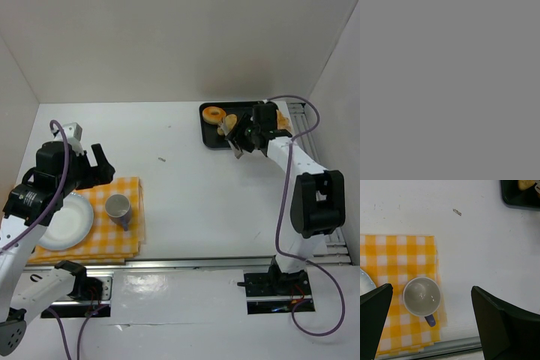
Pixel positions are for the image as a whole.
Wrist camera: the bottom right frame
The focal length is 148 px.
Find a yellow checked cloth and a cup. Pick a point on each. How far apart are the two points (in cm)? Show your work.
Yellow checked cloth: pixel (392, 255), depth ~ 37.2 cm
Cup: pixel (422, 297), depth ~ 37.5 cm
Gap in the image plane ~ 13.1 cm
Depth gap = 37.5 - 37.2 = 0.3 cm
Straight-line distance = sqrt(gap in the image plane**2 + depth gap**2) = sqrt(13.1**2 + 0.3**2) = 13.1 cm
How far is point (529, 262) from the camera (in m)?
0.52
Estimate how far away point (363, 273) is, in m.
0.33
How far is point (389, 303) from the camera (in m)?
0.14
